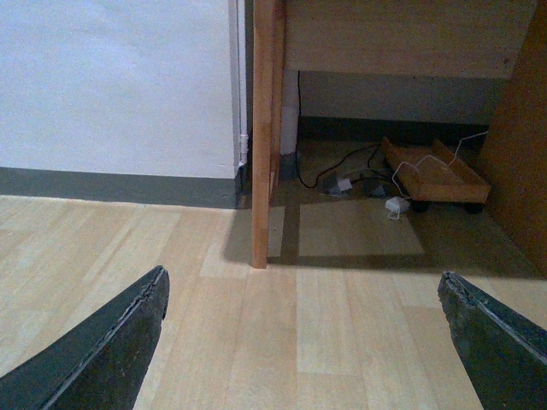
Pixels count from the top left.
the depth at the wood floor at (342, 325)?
approximately 72.6 cm

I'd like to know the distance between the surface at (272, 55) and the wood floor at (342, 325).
approximately 56.3 cm

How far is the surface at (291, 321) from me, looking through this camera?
approximately 73.5 cm

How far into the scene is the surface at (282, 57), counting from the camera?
approximately 91.6 cm

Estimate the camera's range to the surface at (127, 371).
approximately 7.8 cm

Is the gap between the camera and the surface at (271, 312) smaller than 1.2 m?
yes

